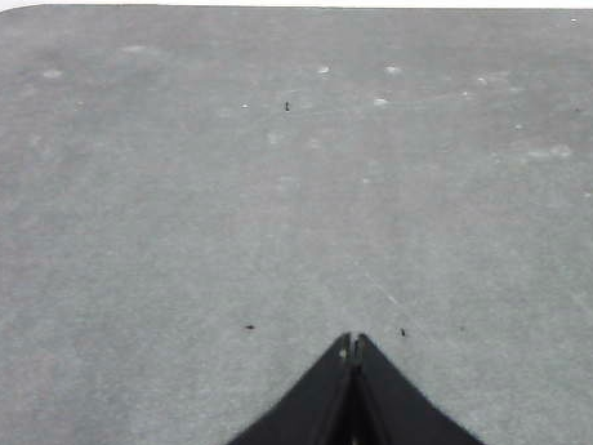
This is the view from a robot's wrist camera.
Taking depth into account, what's the distance between the spot at pixel (303, 87) and the spot at pixel (191, 25)? [metres] Leave out the unit. 0.209
For this image, determine the depth of the spot at pixel (232, 338). [metres] Leave out the unit. 0.275
The spot at pixel (191, 25) — depth? [metres] Leave out the unit. 0.659
